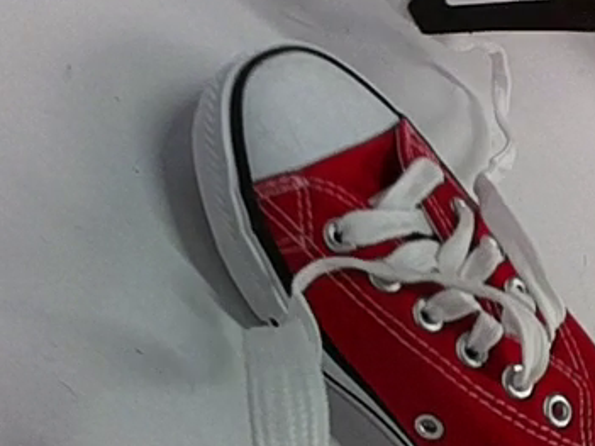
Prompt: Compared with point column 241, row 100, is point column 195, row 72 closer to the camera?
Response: no

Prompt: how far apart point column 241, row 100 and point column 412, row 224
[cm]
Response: Measured point to point, point column 241, row 100 and point column 412, row 224 are 6.5 cm apart.

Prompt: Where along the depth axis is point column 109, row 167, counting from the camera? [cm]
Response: Point column 109, row 167 lies at roughly 19.7 cm from the camera.

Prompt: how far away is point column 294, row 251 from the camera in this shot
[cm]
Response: The estimated depth of point column 294, row 251 from the camera is 16.3 cm.

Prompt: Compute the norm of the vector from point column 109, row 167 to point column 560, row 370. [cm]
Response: The straight-line distance between point column 109, row 167 and point column 560, row 370 is 16.3 cm.

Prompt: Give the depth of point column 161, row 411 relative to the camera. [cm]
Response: The camera is separated from point column 161, row 411 by 16.5 cm.

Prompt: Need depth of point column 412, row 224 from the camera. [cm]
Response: Looking through the camera, point column 412, row 224 is about 17.1 cm away.

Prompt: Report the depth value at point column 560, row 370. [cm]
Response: By my estimate, point column 560, row 370 is 15.4 cm from the camera.

